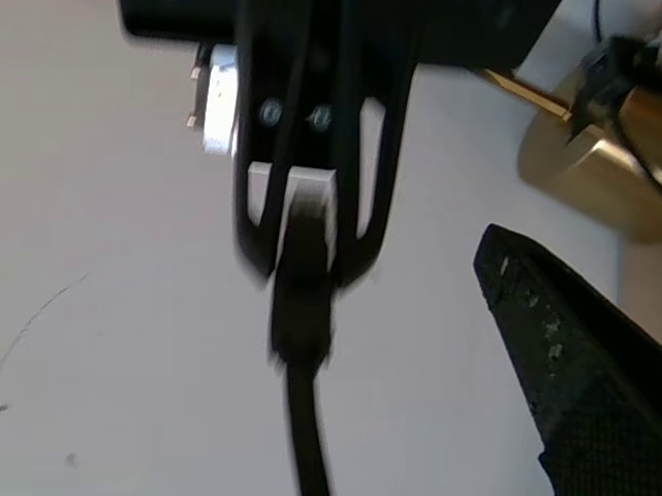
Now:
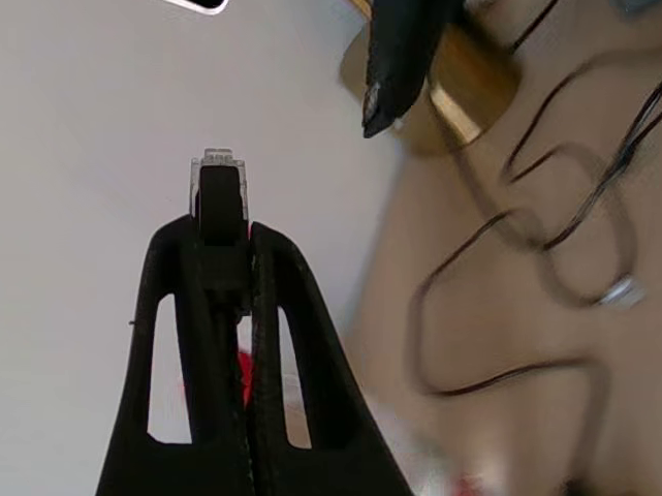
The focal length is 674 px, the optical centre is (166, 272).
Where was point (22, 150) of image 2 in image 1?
[192, 325]
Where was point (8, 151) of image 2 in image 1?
[179, 329]
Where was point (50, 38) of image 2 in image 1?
[202, 206]
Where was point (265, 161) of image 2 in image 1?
[458, 285]
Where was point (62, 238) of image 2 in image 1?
[249, 413]
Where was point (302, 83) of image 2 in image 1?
[478, 191]
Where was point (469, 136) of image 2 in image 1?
out of view
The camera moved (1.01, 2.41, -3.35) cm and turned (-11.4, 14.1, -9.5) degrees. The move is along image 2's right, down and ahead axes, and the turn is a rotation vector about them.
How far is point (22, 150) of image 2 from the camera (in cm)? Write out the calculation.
Same point in image 1: (192, 325)
Lens distortion: small
With the camera's turn undone = (192, 325) rotated by (11.4, -14.1, 9.5) degrees = (26, 180)
Parallax in y = 180 − 150 = 30 px
Pixels from centre = 180 − 272 = -92 px
Depth = (focal length × move down − pixels from centre × move ahead) / parallax = (674 × 2.41 − (-92) × (-3.35)) / 30 = (1624.34 − 308.2) / 30 = 1316.14 / 30 = 43.9 cm
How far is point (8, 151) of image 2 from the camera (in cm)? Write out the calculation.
Same point in image 1: (179, 329)
Lens distortion: small
With the camera's turn undone = (179, 329) rotated by (11.4, -14.1, 9.5) degrees = (12, 181)
Parallax in y = 181 − 151 = 30 px
Pixels from centre = 181 − 272 = -91 px
Depth = (focal length × move down − pixels from centre × move ahead) / parallax = (674 × 2.41 − (-91) × (-3.35)) / 30 = (1624.34 − 304.85) / 30 = 1319.49 / 30 = 44.0 cm
